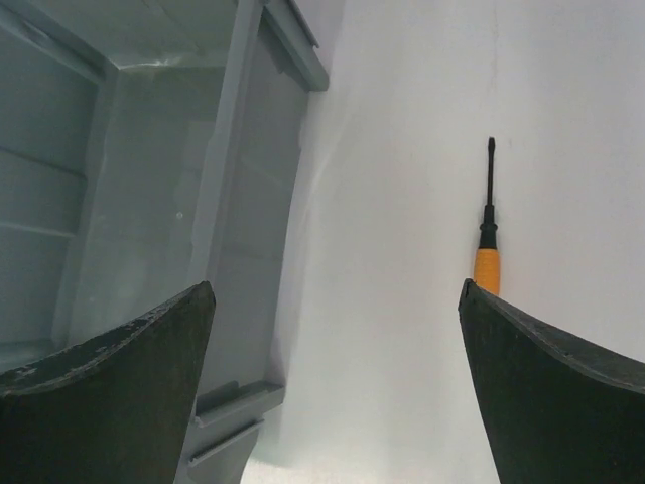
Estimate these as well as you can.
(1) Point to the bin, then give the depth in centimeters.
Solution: <151, 171>, 50.4 cm
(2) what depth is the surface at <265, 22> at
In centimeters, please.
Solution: Approximately 32.7 cm.
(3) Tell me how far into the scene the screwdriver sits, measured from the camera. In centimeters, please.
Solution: Approximately 37.7 cm.
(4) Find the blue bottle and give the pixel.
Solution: Blue bottle not found.
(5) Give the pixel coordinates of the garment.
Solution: Not in the image.
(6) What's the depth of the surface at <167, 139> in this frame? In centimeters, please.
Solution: Approximately 50.3 cm.
